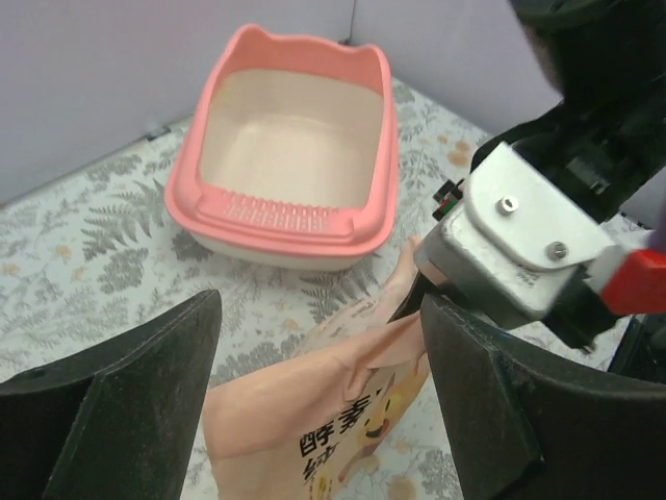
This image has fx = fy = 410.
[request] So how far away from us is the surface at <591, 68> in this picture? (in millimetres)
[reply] 157 millimetres
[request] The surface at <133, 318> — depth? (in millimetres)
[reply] 471 millimetres
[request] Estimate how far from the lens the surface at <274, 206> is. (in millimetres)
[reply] 486 millimetres
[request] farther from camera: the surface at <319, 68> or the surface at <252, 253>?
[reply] the surface at <319, 68>
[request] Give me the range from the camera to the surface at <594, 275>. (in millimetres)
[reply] 118 millimetres
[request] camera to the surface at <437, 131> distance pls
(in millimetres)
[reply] 756 millimetres
